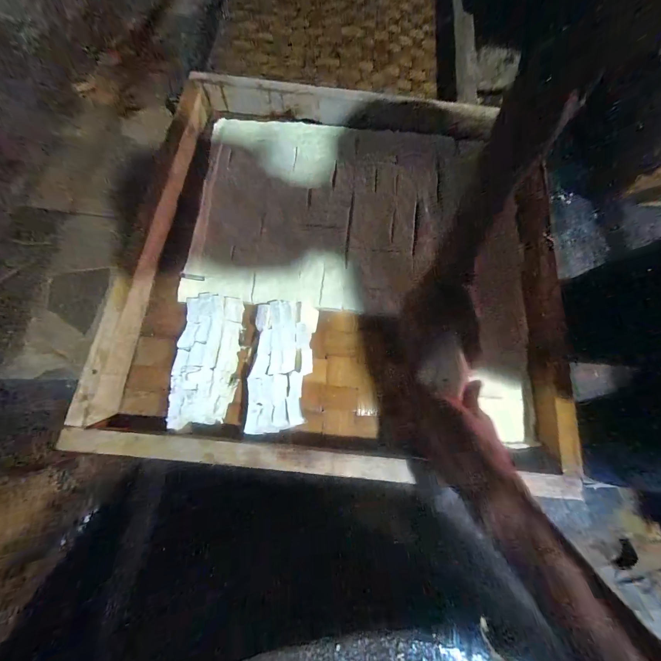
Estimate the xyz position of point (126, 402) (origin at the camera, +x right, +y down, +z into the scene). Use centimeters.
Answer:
(-26.5, 9.4, 38.6)

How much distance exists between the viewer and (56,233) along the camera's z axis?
571mm

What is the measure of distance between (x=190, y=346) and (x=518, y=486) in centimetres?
38.9

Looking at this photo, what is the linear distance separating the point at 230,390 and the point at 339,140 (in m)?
0.446

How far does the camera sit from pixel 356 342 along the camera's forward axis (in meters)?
0.432

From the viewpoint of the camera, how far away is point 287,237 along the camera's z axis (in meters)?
0.468

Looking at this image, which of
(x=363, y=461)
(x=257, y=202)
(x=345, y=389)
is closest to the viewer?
(x=363, y=461)

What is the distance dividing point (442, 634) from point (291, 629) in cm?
19.0

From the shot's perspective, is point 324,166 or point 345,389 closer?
point 345,389

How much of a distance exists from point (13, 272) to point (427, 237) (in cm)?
74.1

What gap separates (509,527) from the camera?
247mm

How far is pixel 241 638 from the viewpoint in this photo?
36.7 centimetres

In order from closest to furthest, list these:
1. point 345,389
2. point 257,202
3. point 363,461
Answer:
point 363,461
point 345,389
point 257,202

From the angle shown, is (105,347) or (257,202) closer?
(105,347)

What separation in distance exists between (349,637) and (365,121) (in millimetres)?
765

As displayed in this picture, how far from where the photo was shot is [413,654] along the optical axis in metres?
0.359

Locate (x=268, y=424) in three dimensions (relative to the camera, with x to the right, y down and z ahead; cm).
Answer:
(-7.5, 11.5, 36.3)

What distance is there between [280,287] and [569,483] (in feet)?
1.459

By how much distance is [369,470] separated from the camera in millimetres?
339

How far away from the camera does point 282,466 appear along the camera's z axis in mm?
336

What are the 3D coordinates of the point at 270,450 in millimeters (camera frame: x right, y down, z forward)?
(-69, 138, 342)

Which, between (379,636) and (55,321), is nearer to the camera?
(379,636)

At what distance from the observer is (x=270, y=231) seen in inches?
18.44
